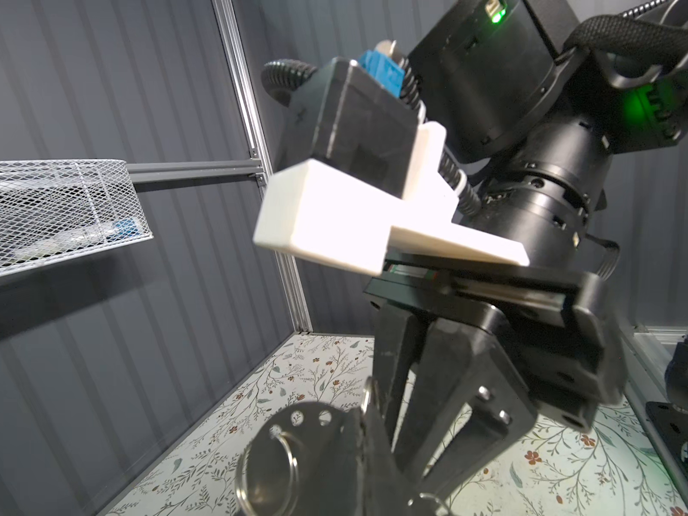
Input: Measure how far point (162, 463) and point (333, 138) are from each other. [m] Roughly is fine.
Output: Roughly 0.64 metres in a straight line.
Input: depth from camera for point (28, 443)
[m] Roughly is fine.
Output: Its depth is about 0.42 metres.
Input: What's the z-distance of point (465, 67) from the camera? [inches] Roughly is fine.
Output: It's 5 inches away.
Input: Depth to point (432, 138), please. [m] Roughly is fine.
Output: Roughly 0.08 metres from the viewpoint.
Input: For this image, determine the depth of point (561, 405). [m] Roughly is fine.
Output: Depth: 0.11 metres.
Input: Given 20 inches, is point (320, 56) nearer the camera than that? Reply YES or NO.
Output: NO
